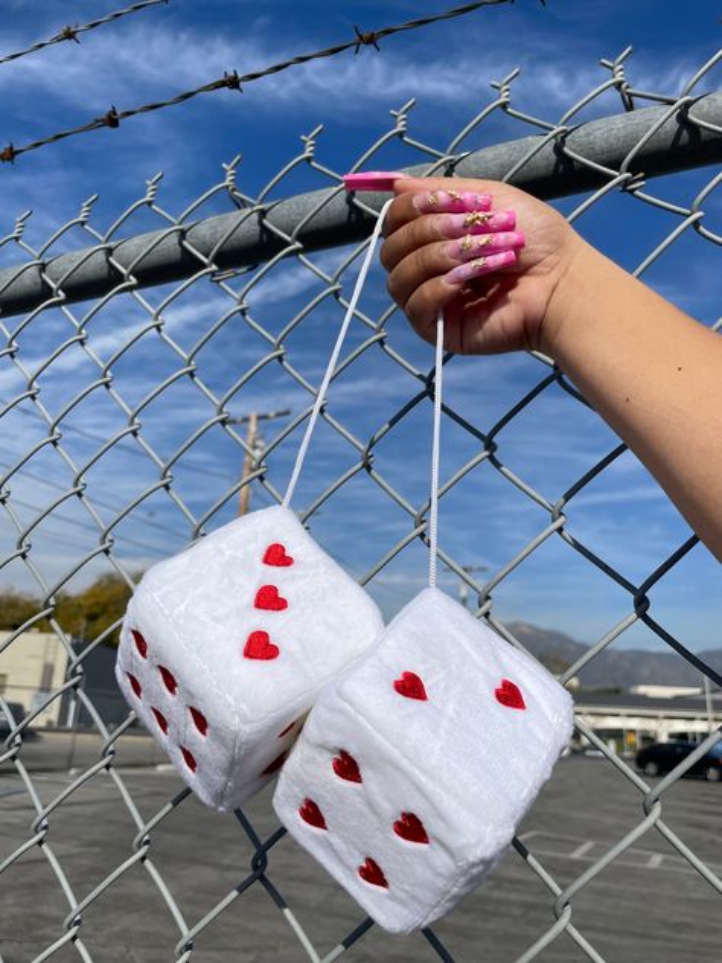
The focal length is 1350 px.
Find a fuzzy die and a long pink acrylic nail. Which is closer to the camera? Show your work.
Fuzzy die: at (424, 762), depth: about 51.1 cm
Long pink acrylic nail: at (451, 201), depth: about 58.6 cm
Compare the depths: 51.1 < 58.6
Answer: fuzzy die
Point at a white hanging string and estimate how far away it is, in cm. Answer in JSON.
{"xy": [334, 357], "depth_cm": 61.6}
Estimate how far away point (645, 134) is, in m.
0.652
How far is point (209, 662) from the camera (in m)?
0.560
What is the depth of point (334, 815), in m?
0.537
